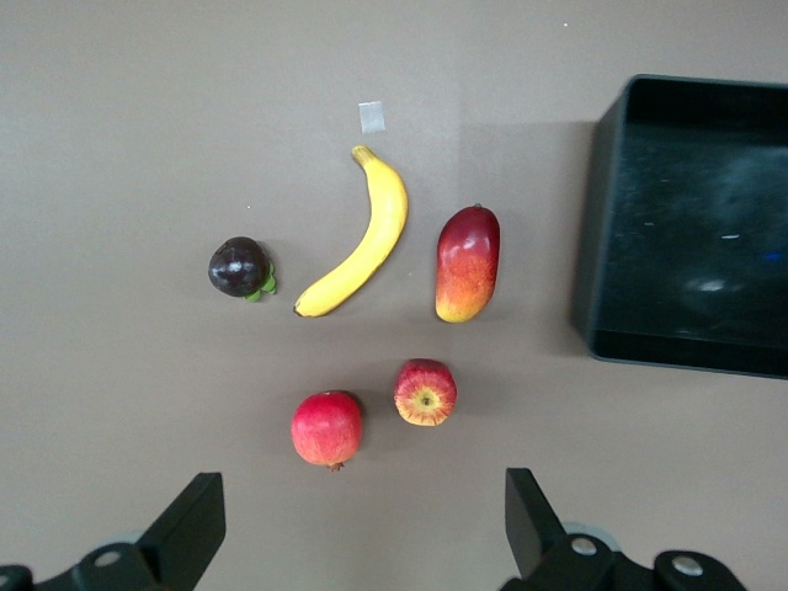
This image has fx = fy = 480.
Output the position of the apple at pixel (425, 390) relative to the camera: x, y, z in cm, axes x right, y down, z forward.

(2.8, 9.1, 48.5)

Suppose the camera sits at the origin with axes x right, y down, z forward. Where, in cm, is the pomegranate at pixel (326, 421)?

(-7.3, 12.5, 49.4)

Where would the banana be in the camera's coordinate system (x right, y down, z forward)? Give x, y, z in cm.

(-4.8, -2.8, 49.5)

